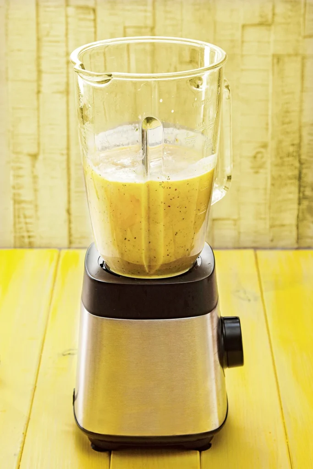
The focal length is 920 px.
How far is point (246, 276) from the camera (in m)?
1.22
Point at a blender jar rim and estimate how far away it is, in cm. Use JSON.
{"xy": [145, 75], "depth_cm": 78.3}
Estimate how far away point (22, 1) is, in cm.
119.4
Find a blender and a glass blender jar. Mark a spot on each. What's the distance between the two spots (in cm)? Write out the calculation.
Blender: pixel (152, 242), depth ~ 85.1 cm
Glass blender jar: pixel (153, 148), depth ~ 81.8 cm
Gap across the image ~ 8.4 cm
Depth gap = 85.1 - 81.8 = 3.3 cm
Distance = sqrt(gap across the image**2 + depth gap**2) = sqrt(8.4**2 + 3.3**2) = 9.0 cm
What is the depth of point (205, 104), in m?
0.84
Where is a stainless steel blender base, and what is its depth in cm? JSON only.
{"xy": [153, 358], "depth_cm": 87.2}
